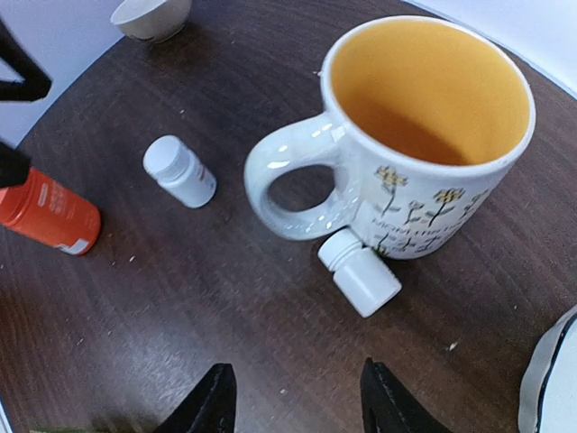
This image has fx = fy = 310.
### To stop the white bottle at pixel [171, 162] from being pushed sideways into the cup at pixel [425, 124], which side of the white bottle at pixel [171, 162] should a stopper go on, right or left, as the camera sees it?
right

### If this photo were mirrored by mistake, on which side of the white bottle at pixel [171, 162] would the cup at pixel [425, 124] appear, left or right?
left

